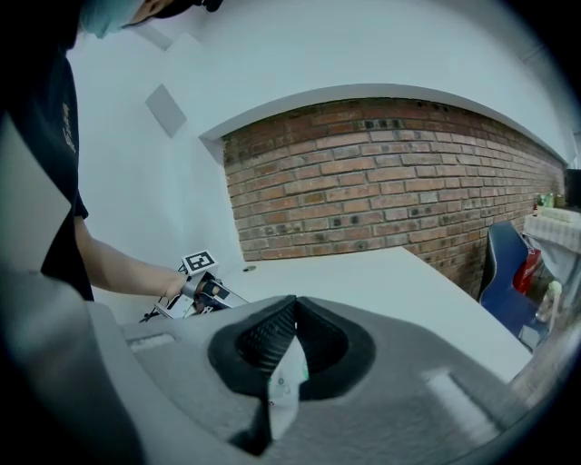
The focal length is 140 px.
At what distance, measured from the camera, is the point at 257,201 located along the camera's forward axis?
655 millimetres

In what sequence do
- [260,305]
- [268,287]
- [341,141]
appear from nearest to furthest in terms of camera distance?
[260,305] < [268,287] < [341,141]

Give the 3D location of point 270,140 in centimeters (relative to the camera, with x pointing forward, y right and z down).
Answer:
(58.5, -10.8, -43.0)

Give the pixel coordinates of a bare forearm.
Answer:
(118, 268)

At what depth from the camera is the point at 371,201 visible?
0.548 m

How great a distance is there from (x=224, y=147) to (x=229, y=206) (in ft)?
1.088

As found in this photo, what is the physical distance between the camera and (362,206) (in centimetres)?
56.1

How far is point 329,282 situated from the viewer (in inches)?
16.70

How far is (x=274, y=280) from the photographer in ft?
1.633

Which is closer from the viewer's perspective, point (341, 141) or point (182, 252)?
point (182, 252)

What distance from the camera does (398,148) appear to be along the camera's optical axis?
0.475 meters

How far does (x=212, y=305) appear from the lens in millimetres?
225

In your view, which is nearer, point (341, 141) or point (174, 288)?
point (174, 288)

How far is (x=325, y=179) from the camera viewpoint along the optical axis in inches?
22.54

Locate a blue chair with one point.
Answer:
(504, 264)

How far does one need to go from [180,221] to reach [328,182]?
2.187 feet

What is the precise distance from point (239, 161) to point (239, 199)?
0.653 feet

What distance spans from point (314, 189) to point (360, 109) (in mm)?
447

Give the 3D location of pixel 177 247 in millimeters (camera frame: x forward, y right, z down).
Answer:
(471, -485, 73)
